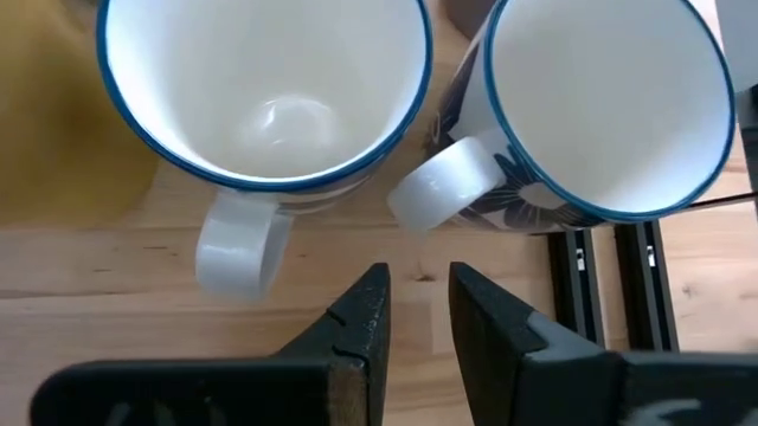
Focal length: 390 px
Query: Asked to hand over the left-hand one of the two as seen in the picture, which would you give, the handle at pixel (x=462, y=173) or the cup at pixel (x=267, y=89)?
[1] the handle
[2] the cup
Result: 2
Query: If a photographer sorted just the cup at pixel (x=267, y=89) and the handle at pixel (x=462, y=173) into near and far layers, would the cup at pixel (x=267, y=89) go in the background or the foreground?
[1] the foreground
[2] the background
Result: 2
